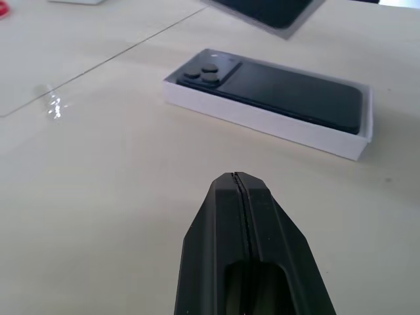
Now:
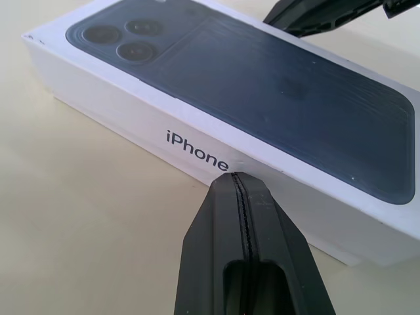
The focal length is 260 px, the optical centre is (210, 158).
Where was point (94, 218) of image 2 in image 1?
[198, 153]
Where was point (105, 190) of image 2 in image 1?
[199, 140]
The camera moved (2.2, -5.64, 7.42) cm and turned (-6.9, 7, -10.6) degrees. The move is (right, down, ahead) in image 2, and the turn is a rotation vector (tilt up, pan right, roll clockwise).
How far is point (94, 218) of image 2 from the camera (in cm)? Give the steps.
In image 1: (198, 153)
Lens distortion: small
Corrected for the turn = (198, 153) rotated by (6.9, -7, 10.6) degrees = (170, 116)
Disparity in y = 116 − 218 = -102 px
Pixels from centre = 116 − 158 = -42 px
Depth = (focal length × move down − pixels from centre × move ahead) / disparity = (260 × (-5.64) − (-42) × 7.42) / (-102) = (-1466.4 − (-311.64)) / (-102) = -1154.76 / (-102) = 11.3 cm
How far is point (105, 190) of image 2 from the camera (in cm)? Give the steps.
In image 1: (199, 140)
Lens distortion: small
Corrected for the turn = (199, 140) rotated by (6.9, -7, 10.6) degrees = (173, 103)
Disparity in y = 103 − 190 = -87 px
Pixels from centre = 103 − 158 = -55 px
Depth = (focal length × move down − pixels from centre × move ahead) / disparity = (260 × (-5.64) − (-55) × 7.42) / (-87) = (-1466.4 − (-408.1)) / (-87) = -1058.3 / (-87) = 12.2 cm
